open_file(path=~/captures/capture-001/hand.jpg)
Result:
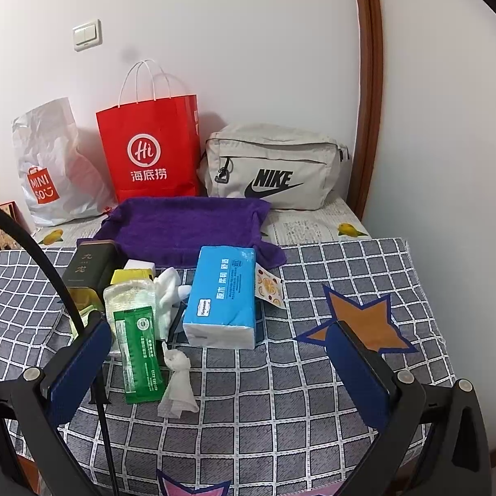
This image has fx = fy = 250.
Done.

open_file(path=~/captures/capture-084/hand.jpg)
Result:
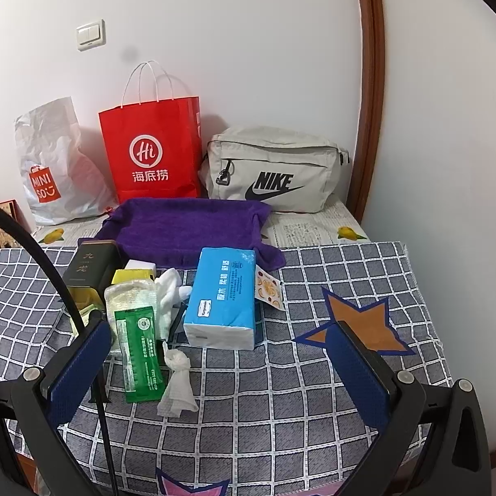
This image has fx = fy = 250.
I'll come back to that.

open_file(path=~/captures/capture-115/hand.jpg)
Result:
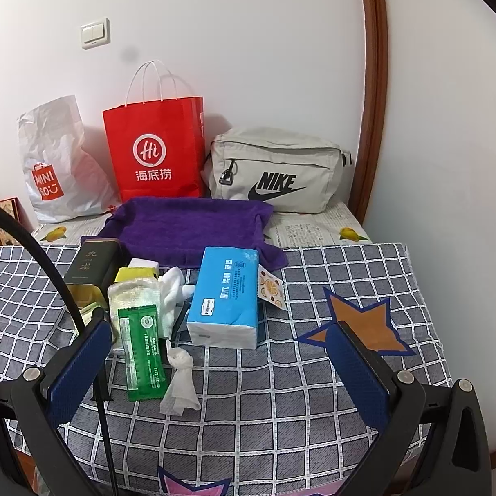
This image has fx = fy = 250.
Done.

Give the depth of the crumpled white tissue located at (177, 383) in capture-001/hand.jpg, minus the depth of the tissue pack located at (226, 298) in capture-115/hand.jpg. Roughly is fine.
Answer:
-6 centimeters.
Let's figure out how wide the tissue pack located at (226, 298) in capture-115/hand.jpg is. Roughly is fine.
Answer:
9 centimeters.
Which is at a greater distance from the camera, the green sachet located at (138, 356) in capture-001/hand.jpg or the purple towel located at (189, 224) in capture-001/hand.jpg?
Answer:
The purple towel.
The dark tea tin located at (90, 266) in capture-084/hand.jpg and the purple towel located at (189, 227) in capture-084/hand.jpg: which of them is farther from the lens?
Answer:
The purple towel.
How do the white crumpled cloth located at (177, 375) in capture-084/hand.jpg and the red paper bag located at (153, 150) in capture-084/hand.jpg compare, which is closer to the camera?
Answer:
The white crumpled cloth.
